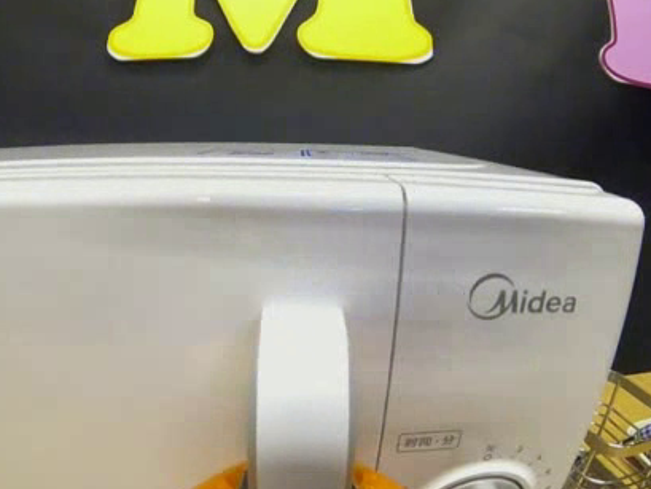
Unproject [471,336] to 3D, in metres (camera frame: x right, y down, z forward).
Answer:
(0.038, 0.027, 0.126)

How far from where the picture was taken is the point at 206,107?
48.5 cm

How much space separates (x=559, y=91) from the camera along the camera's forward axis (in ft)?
1.59

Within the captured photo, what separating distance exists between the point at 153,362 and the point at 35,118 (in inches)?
18.23

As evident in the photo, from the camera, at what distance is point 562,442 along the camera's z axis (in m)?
0.14

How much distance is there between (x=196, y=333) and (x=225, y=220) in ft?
0.11

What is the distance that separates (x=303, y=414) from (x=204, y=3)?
50.4cm

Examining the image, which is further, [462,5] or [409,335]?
[462,5]

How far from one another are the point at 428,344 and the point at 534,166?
0.44m

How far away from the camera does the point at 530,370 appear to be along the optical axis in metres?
0.13

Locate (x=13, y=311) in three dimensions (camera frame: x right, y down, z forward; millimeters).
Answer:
(-82, 19, 115)

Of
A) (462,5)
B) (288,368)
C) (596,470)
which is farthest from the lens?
(462,5)

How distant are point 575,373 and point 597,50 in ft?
1.67

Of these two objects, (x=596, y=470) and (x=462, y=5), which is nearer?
(x=596, y=470)

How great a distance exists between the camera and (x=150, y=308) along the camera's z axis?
0.12m

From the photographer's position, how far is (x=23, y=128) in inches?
17.97

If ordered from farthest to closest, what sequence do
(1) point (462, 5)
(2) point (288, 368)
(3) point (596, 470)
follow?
(1) point (462, 5) > (3) point (596, 470) > (2) point (288, 368)

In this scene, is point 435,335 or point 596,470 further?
point 596,470

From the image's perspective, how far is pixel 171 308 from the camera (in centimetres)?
11.9

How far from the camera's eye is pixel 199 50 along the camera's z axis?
1.548 ft

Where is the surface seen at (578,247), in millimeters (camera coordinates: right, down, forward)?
(66, 0, 122)

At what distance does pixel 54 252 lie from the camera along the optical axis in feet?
0.37

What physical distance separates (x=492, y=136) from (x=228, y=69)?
0.914 feet
